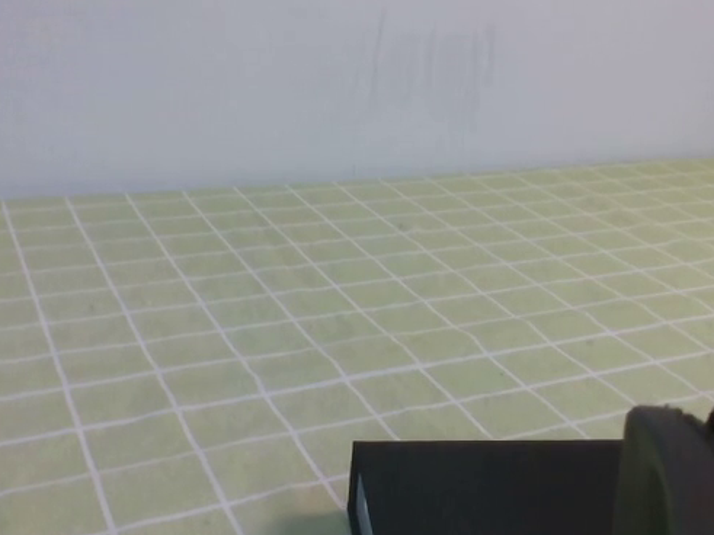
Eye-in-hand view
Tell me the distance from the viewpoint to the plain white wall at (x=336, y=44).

30.3 in

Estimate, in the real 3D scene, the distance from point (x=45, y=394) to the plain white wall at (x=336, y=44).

16.7 in

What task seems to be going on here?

Unclear, perhaps approaching a black object

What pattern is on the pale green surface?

It has a grid of white lines that form squares.

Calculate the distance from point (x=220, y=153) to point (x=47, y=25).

6.8 in

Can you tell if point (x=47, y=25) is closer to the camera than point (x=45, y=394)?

No

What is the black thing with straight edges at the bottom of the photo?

It looks like a plain black box or block, though only part of it is in view.

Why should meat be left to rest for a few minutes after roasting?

Resting helps the meat keep its juices when it is cut.

